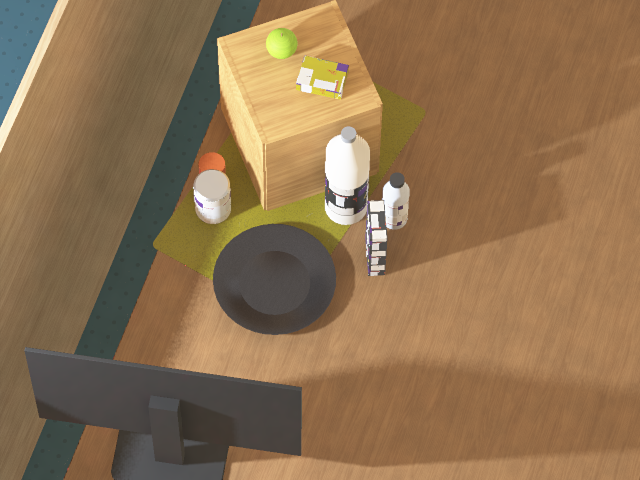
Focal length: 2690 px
The camera sees the monitor seen at (166, 413) at a depth of 5.07m.
Pixel (201, 129) sits 6.63m from the camera.
From the viewpoint of this photo, the bottle seen at (396, 201) is 5.44m away.
Seen from the camera, the plate seen at (274, 279) lies at a depth of 5.49m.
As the crow flies, the monitor seen at (166, 413) to the bottle seen at (396, 201) is 0.70m.
From the lens, the can seen at (212, 196) is about 5.45m away.
